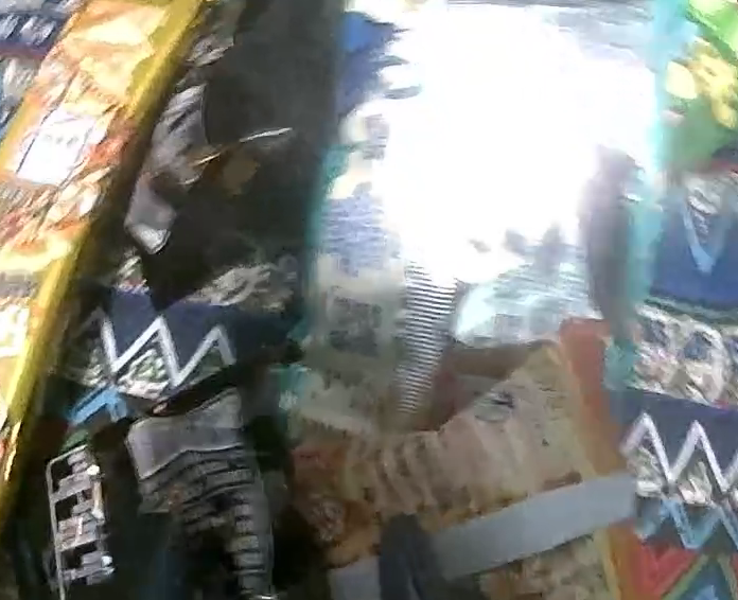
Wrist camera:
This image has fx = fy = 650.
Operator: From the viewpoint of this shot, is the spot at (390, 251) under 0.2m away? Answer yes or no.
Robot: Yes
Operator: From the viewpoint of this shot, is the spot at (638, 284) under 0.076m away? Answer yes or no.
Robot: No
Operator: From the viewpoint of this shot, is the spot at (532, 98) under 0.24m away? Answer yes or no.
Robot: Yes
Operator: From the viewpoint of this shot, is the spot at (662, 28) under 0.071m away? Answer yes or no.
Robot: No
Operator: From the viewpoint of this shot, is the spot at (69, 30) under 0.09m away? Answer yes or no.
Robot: No
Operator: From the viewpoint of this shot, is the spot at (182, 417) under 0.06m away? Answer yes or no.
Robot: No
